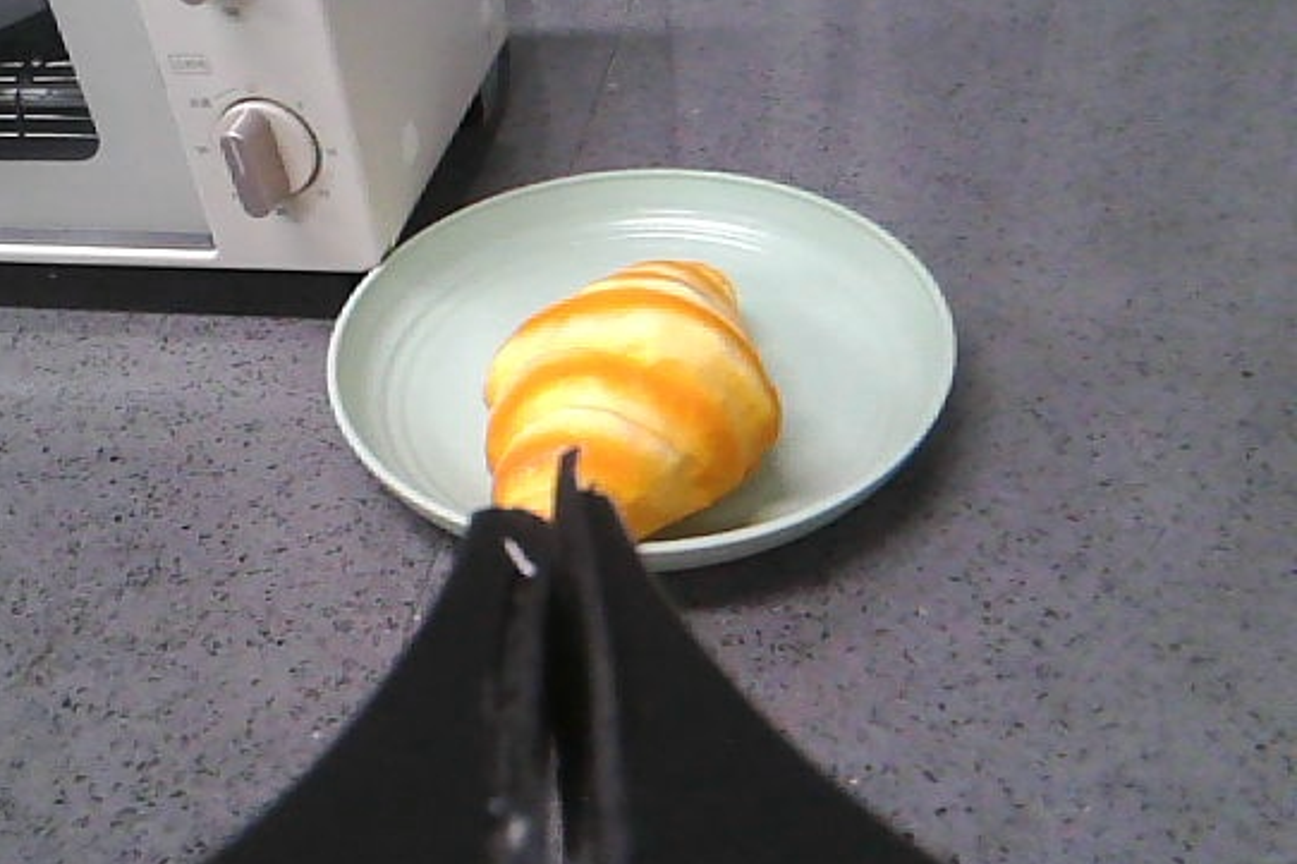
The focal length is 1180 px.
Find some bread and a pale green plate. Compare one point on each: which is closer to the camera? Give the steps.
Bread: pixel (640, 372), depth: about 30.2 cm
Pale green plate: pixel (848, 312), depth: about 39.7 cm
Comparison: 30.2 < 39.7
Closer: bread
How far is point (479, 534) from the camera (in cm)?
10.4
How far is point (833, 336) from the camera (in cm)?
39.2
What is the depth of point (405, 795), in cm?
6.8
